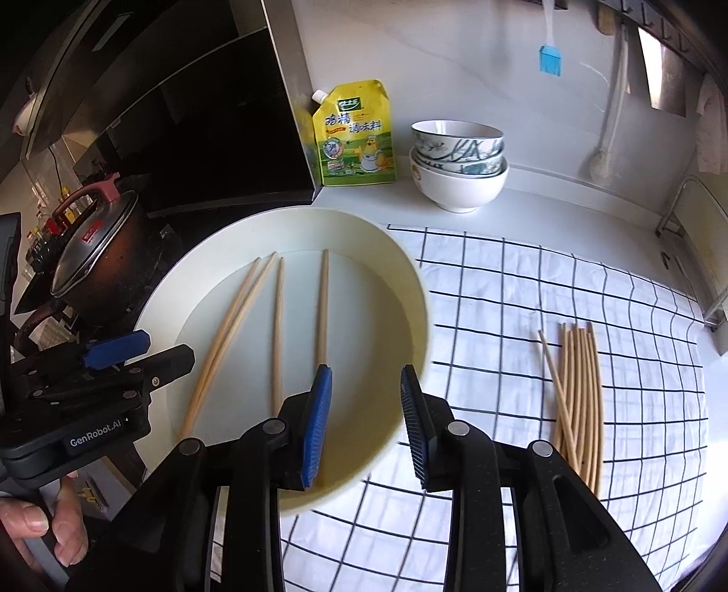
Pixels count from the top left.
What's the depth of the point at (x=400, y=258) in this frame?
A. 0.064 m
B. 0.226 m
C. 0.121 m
B.
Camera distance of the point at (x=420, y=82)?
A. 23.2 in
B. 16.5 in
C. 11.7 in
C.
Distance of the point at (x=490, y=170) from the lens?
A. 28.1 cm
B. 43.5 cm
A.
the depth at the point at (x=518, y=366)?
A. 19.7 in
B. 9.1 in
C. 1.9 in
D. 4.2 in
B.
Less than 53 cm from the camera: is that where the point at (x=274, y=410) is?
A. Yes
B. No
A.
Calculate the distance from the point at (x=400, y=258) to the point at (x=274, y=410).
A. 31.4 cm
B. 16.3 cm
B.
